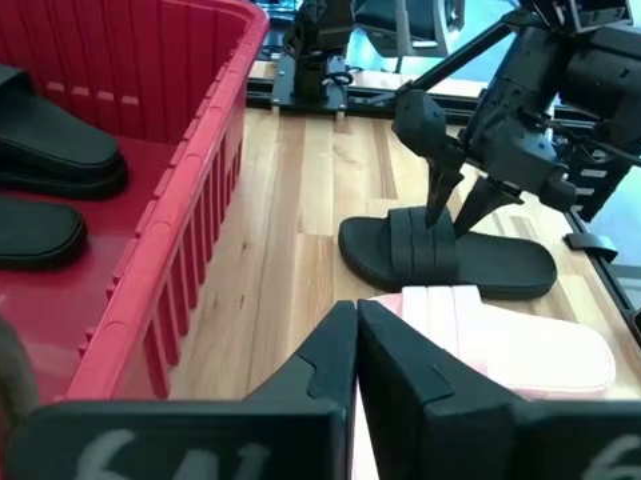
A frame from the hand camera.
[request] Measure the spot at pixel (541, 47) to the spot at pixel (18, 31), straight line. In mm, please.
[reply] roughly 576 mm
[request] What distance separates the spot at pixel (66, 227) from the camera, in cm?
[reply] roughly 44.0 cm
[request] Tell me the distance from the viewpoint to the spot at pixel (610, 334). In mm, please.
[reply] roughly 459 mm
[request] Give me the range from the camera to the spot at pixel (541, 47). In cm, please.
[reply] roughly 36.8 cm
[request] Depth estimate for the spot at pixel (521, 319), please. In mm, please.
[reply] roughly 430 mm
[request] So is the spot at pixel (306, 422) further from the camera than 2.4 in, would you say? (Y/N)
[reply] N
